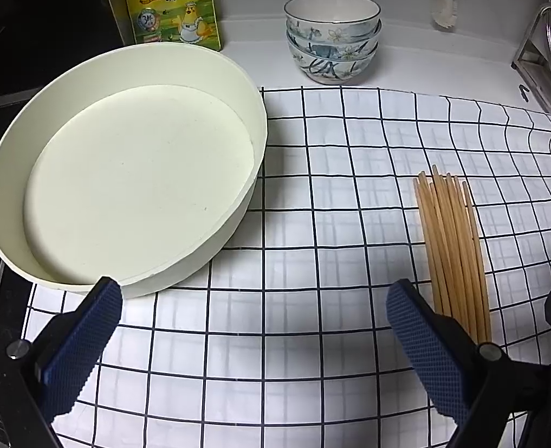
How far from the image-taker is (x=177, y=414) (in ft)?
0.760

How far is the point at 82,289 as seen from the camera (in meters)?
0.196

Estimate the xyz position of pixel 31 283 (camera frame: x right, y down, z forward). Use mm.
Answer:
(-248, 70, 271)

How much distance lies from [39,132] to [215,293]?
28.2 cm

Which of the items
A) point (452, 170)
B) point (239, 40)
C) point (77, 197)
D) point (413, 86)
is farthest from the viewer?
point (239, 40)

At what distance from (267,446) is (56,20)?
0.536m

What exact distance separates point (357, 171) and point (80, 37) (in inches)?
15.78

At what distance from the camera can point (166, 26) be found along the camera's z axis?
391mm

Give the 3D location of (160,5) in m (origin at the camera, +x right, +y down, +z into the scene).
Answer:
(-0.158, -0.300, 0.368)

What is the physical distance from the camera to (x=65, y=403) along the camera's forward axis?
6.5cm

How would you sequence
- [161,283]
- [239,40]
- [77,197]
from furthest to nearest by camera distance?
[239,40] > [77,197] > [161,283]

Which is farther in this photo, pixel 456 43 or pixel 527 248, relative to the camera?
pixel 456 43

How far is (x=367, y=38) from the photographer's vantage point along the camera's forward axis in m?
0.323

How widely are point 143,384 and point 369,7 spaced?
47.4 centimetres

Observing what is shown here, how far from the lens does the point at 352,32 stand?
31.1 cm

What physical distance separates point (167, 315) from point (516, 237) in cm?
37.4

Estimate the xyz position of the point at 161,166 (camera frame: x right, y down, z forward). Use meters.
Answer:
(-0.113, -0.056, 0.314)

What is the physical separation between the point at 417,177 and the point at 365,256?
11.4 cm

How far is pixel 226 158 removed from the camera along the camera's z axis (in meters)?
0.319

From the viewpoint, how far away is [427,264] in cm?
29.6

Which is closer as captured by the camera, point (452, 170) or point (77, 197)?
point (77, 197)

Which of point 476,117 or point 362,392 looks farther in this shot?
point 476,117

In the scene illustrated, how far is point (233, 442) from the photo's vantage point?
0.223 metres
